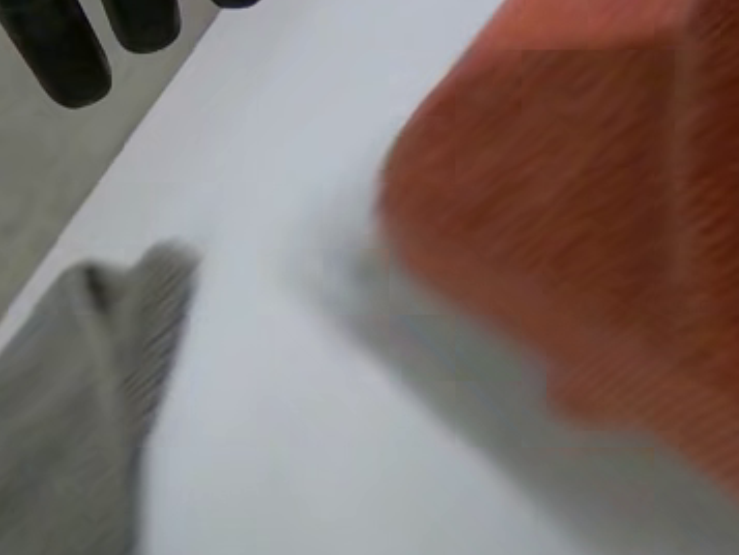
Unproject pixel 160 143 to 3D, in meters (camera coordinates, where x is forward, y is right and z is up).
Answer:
(0.468, -0.119, 0.076)

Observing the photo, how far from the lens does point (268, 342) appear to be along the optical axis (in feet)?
0.85

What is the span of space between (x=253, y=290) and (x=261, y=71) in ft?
0.48

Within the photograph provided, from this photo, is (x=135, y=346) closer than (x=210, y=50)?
Yes

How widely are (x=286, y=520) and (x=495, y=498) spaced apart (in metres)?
0.06

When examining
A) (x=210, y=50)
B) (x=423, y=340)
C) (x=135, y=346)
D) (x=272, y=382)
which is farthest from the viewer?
(x=210, y=50)

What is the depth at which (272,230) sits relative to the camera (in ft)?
0.97

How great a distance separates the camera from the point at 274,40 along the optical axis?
0.40m

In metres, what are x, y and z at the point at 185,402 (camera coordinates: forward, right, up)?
(0.269, -0.061, -0.041)

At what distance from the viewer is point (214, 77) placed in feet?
1.50

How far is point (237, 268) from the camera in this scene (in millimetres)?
298

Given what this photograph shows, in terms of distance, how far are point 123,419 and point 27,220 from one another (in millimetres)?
317

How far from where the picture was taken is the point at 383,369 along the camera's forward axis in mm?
223

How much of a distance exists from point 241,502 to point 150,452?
0.165 ft

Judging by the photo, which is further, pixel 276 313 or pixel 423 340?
pixel 276 313

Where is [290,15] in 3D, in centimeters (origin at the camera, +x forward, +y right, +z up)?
(40.0, -3.8, 12.8)

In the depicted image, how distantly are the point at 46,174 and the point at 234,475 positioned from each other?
0.37m

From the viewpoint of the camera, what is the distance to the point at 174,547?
234 mm

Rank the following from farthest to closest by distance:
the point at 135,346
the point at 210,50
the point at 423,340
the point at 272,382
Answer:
the point at 210,50
the point at 135,346
the point at 272,382
the point at 423,340

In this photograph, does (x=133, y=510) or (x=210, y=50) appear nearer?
(x=133, y=510)

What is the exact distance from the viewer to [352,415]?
0.726 feet

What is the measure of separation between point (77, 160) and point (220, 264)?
0.28 m

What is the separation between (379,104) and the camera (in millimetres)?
294
